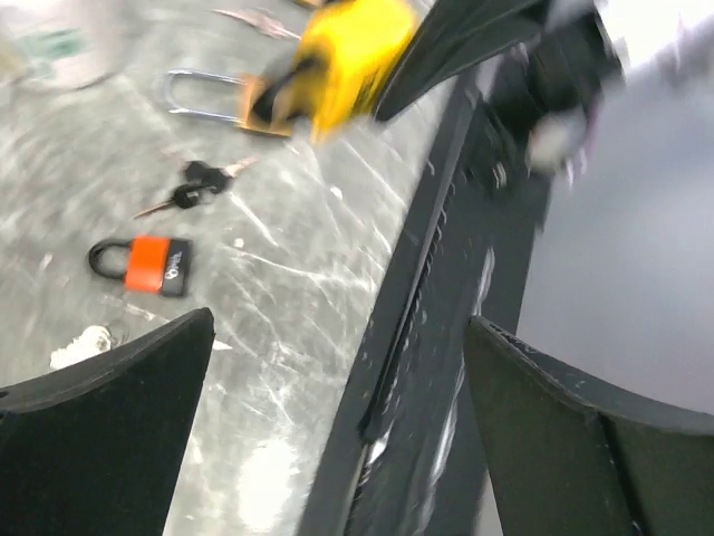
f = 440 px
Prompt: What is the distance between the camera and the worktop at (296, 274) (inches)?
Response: 15.3 in or so.

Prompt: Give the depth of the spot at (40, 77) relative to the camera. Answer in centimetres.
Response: The depth is 33.5 cm.

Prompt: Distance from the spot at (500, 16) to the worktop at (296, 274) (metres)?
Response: Looks like 0.280 m.

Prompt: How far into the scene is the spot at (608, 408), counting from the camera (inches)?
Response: 2.8 in from the camera.

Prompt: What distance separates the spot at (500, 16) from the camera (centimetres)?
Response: Approximately 14.3 cm.

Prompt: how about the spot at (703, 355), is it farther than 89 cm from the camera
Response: nope

